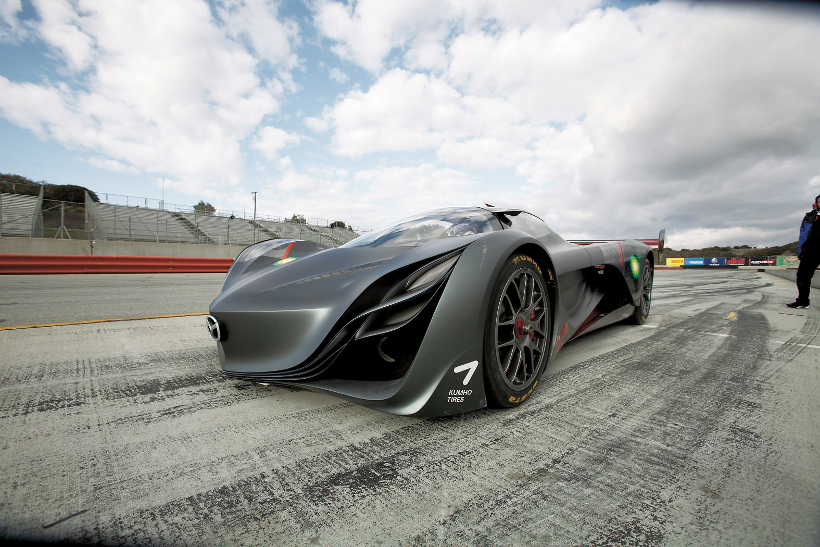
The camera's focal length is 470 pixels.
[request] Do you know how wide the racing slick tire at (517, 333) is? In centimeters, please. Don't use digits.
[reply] Thirty-one centimetres.
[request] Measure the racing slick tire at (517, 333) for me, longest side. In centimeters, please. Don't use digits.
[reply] Seventy-four centimetres.
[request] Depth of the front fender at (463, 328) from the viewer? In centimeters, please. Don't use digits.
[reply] One hundred ninety-five centimetres.
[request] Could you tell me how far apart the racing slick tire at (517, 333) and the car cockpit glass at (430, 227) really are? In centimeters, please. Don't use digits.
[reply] Eighty-two centimetres.
